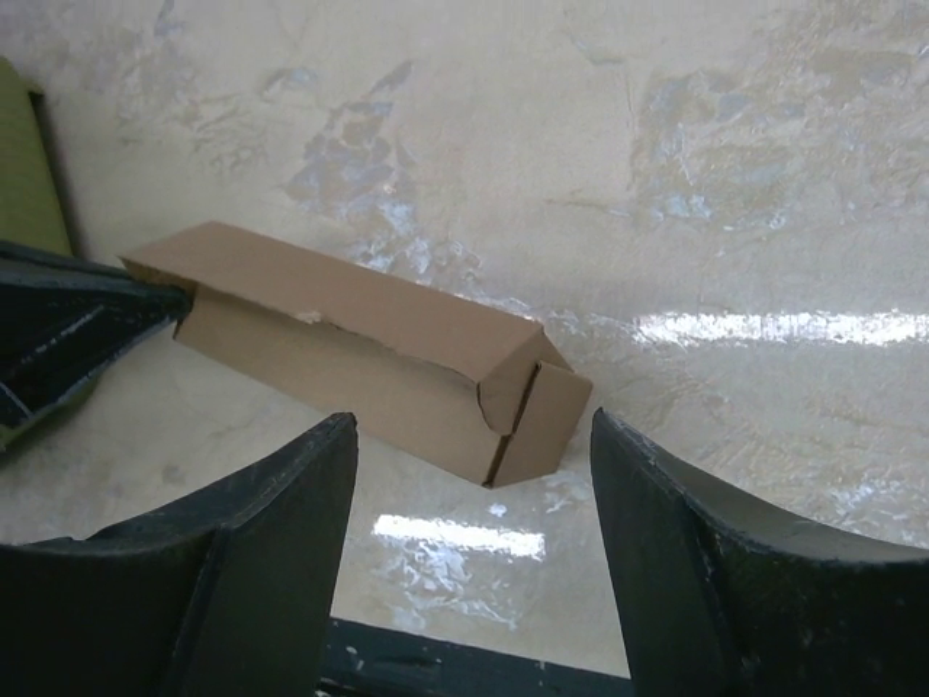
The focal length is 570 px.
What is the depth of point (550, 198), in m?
0.306
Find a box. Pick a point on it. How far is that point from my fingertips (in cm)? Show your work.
Where the fingertips would meet: pixel (470, 426), depth: about 14.9 cm
Box: pixel (459, 413), depth: about 21.2 cm
Forward = object depth - fingertip depth = 21.2 - 14.9 = 6.3 cm
Right of the fingertips: about -0.5 cm
Down from the fingertips: about 0.3 cm
Straight-line distance = sqrt(forward^2 + right^2 + down^2) = sqrt(6.3^2 + (-0.5)^2 + 0.3^2) = 6.3 cm
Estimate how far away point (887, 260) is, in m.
0.243
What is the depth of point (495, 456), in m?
0.206
